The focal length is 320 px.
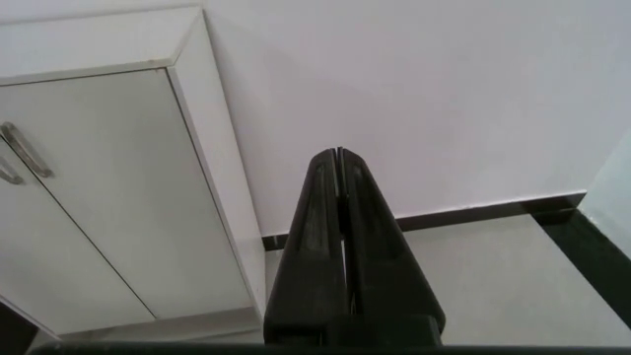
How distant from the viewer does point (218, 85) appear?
687 mm

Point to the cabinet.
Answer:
[118, 187]
